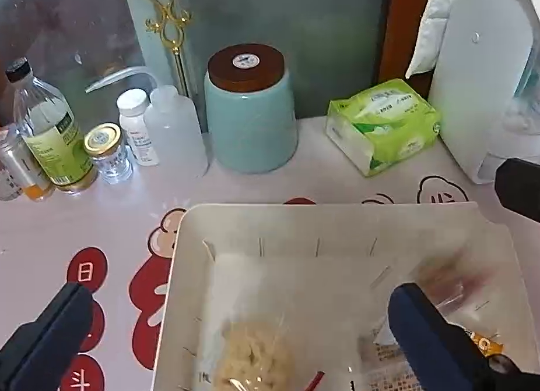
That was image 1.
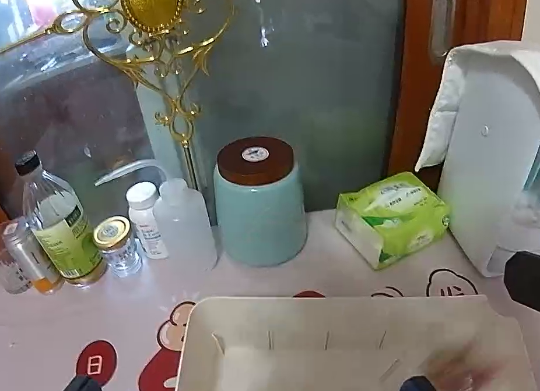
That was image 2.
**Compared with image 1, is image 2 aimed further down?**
No.

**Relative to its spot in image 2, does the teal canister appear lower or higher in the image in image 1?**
Higher.

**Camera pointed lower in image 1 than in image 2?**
Yes.

